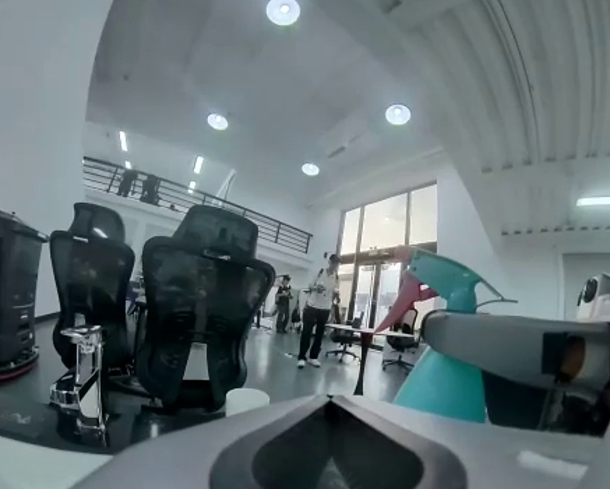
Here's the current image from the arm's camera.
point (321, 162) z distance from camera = 5.8 m
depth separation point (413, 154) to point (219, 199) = 1.6 m
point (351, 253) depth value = 6.0 m
